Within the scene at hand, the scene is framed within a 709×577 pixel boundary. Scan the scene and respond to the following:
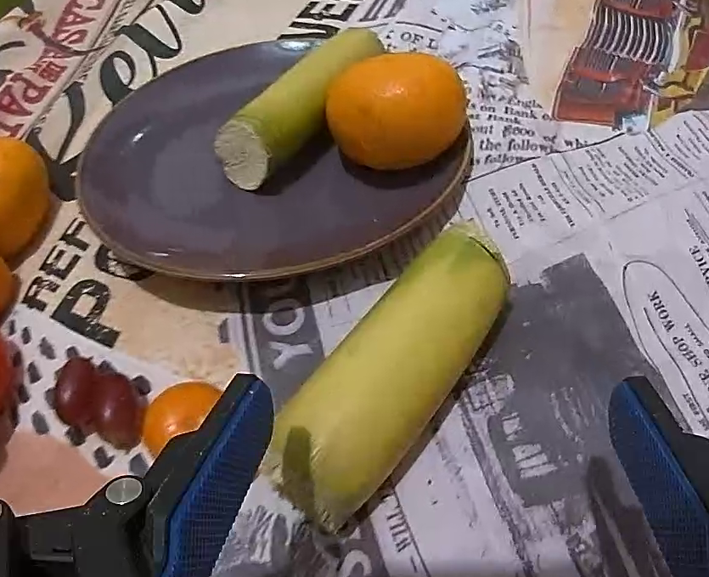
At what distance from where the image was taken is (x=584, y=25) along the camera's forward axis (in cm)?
28.6

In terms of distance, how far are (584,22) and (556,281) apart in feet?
0.680

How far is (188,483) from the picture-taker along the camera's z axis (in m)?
0.079

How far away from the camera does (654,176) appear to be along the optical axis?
0.693 ft

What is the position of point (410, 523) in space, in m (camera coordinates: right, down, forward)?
(0.015, 0.073, 0.152)

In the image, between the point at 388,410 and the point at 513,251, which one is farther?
the point at 513,251

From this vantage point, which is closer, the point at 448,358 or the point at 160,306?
the point at 448,358

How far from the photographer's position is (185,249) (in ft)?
0.680

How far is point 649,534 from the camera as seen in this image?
0.440ft

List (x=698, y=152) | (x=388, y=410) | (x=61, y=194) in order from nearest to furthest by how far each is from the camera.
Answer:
1. (x=388, y=410)
2. (x=698, y=152)
3. (x=61, y=194)

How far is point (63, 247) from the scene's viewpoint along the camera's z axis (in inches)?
9.15

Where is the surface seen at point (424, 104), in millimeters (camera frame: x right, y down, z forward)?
(27, -74, 203)

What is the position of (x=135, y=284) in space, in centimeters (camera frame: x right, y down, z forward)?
(-9.7, -0.1, 21.8)

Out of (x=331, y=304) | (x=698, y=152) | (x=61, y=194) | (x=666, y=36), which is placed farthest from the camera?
(x=666, y=36)

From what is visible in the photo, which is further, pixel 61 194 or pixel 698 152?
pixel 61 194

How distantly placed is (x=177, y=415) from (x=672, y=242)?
0.657ft

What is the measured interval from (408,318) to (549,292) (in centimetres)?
6.3

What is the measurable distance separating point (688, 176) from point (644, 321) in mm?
87

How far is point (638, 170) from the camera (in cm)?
21.5

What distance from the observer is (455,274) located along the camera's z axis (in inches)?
6.75

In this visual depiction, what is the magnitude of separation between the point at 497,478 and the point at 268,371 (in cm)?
8.6

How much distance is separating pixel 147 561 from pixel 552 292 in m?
0.169

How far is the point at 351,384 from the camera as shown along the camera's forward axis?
6.03 inches
